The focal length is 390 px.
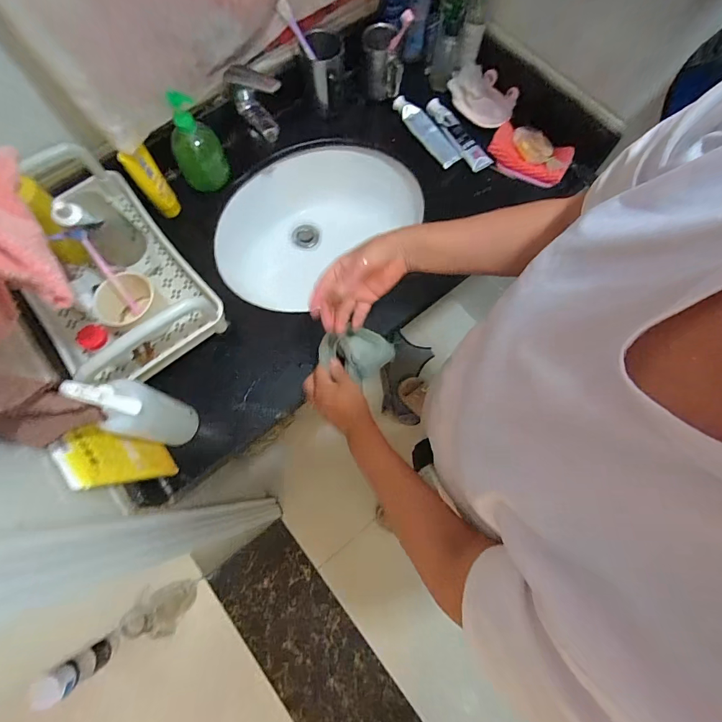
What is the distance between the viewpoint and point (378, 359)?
1.963ft

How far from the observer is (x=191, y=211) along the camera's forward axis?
2.694 feet

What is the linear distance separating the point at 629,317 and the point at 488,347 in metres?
0.125

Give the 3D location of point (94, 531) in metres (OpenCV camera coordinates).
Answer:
(-0.268, 0.171, 0.393)

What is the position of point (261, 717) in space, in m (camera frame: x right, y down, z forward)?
(-0.347, 1.238, 1.361)

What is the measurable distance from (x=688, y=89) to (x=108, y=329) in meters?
0.864

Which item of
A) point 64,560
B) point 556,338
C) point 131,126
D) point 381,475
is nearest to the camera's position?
point 556,338

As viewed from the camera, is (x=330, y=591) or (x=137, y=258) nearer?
(x=137, y=258)

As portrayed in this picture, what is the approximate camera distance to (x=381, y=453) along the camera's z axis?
0.492 meters

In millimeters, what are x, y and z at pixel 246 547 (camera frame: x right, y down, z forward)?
(-377, 614, 1289)

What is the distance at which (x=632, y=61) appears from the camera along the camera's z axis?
27.29 inches

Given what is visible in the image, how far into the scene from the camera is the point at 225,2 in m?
0.602

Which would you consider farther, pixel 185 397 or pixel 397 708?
pixel 397 708

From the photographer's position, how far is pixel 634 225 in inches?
9.90

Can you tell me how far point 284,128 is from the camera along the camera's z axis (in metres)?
0.825

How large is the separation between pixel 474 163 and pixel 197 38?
533mm

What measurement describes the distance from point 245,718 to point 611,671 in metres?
1.695

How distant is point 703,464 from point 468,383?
20.7cm

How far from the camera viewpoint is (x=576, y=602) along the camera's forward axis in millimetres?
184

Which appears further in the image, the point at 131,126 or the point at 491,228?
the point at 131,126

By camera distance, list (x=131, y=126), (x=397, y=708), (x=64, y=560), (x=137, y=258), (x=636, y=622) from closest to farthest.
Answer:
(x=636, y=622)
(x=64, y=560)
(x=131, y=126)
(x=137, y=258)
(x=397, y=708)

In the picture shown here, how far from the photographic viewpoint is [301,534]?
52.40 inches

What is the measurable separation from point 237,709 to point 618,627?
1.687 meters
